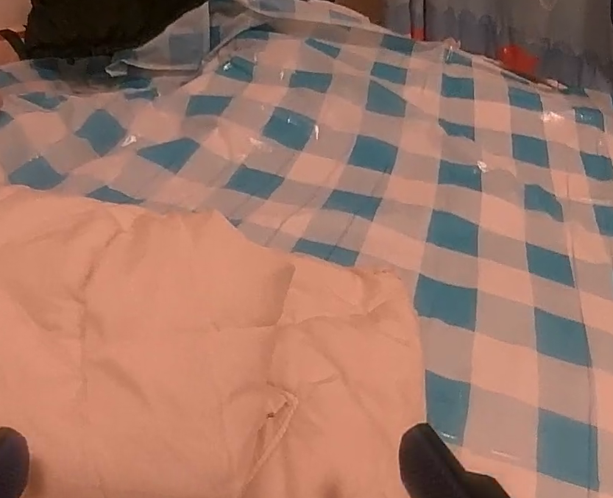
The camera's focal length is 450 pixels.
Operator: Tell me which of point (485,112) and point (151,185) sits nearer to the lens.
a. point (485,112)
b. point (151,185)
Robot: b
Operator: Depth to point (374,7), please.
a. 35.9 in
b. 72.1 in
c. 50.9 in
Robot: a
Operator: Tell me the distance from the camera to point (379,85).
a. 35.7 in
b. 24.8 in
Robot: b
Operator: distance from point (74,426) to point (525,229)?
a. 114.4 in
b. 34.3 in
c. 18.8 in
d. 62.6 in
Robot: c
Operator: Does the camera see point (74,426) at a greater distance than point (525,229)?
a. No
b. Yes
Robot: a
Operator: I need the actual distance from point (485,112) to point (75,192), not the on-screen one.
a. 22.2 in
b. 11.4 in
Robot: a
Operator: What's the distance from my viewpoint to point (75,192)?
a. 17.3 in
b. 9.7 in
Robot: a
